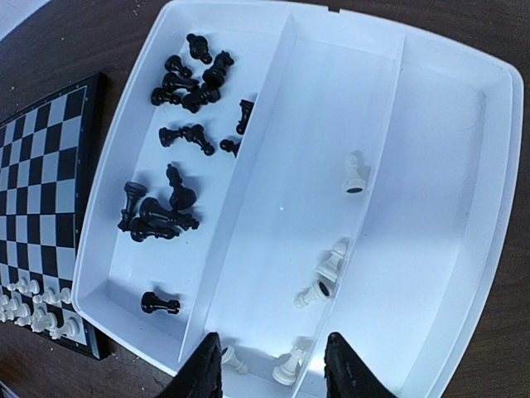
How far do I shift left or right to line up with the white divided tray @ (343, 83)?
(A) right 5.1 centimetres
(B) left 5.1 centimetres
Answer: (A) right 5.1 centimetres
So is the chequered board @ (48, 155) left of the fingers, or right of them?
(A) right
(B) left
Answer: (B) left
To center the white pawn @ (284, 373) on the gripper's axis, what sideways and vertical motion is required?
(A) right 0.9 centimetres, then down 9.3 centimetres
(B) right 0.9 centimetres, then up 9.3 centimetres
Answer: (A) right 0.9 centimetres, then down 9.3 centimetres
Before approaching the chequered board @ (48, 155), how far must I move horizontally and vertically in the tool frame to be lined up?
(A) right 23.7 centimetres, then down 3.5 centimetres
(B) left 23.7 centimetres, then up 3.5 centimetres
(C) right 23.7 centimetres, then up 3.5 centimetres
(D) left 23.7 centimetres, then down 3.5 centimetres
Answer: (B) left 23.7 centimetres, then up 3.5 centimetres
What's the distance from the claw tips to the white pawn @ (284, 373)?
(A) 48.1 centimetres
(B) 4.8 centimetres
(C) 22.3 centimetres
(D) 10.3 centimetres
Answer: (D) 10.3 centimetres
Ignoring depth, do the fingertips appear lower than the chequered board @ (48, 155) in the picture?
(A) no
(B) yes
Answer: (B) yes
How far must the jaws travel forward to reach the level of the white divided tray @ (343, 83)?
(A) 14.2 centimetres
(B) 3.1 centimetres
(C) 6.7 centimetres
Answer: (A) 14.2 centimetres
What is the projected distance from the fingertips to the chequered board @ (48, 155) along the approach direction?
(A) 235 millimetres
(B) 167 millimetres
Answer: (B) 167 millimetres
